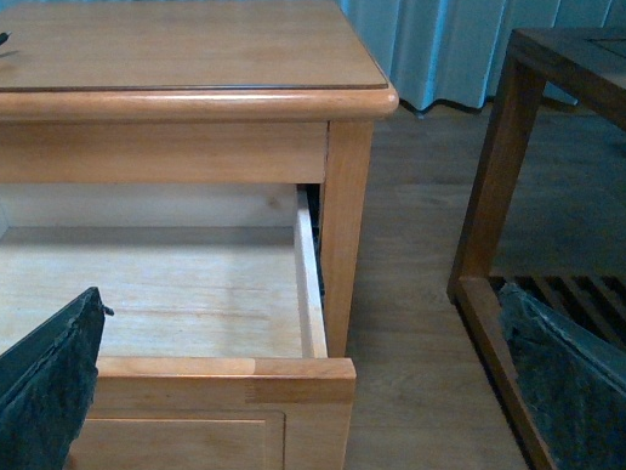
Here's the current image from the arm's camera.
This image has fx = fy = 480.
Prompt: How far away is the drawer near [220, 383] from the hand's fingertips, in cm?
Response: 17.8 centimetres

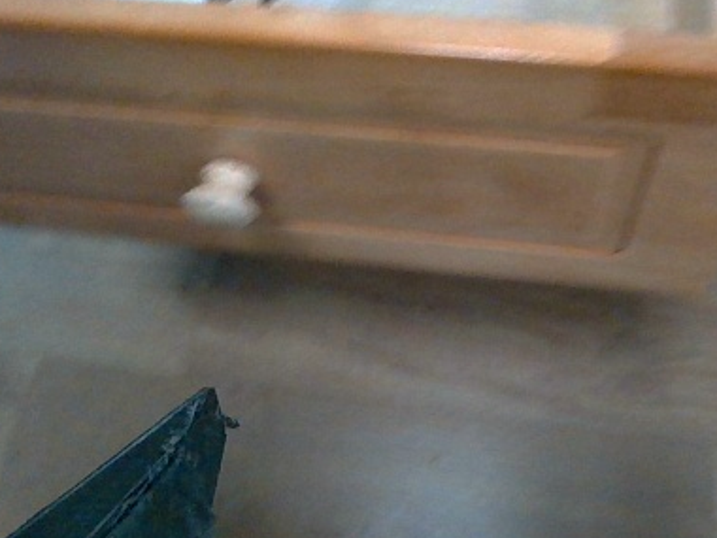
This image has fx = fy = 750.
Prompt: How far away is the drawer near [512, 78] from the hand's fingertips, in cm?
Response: 12.2 centimetres

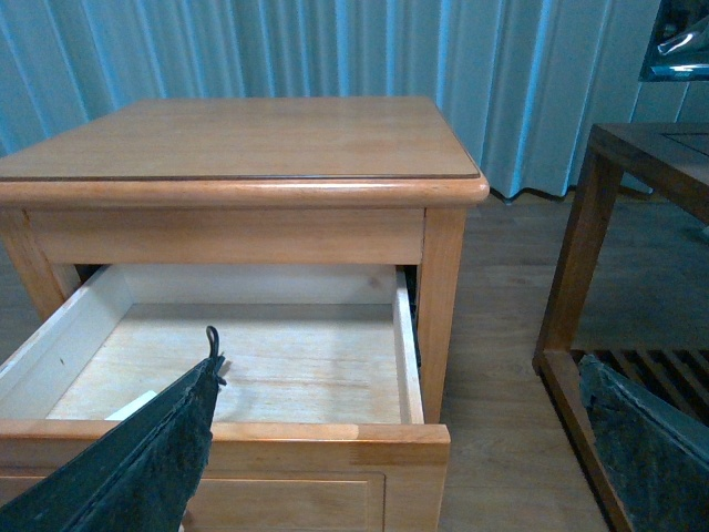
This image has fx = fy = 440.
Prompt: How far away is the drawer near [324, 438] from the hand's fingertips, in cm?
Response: 17.5 centimetres

